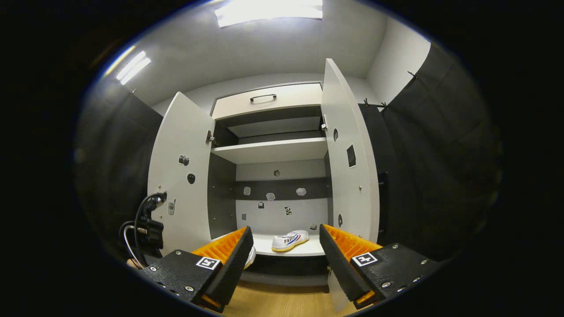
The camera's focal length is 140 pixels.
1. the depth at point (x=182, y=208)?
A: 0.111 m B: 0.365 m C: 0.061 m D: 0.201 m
B
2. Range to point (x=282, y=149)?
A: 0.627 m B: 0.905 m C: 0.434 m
A
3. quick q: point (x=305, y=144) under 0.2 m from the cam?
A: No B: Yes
A
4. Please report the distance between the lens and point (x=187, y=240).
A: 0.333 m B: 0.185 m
A
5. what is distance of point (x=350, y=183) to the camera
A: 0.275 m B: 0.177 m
A
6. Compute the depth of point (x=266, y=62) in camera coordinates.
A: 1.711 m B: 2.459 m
A
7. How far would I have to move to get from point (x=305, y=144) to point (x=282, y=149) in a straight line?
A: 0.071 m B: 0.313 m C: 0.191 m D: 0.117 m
D
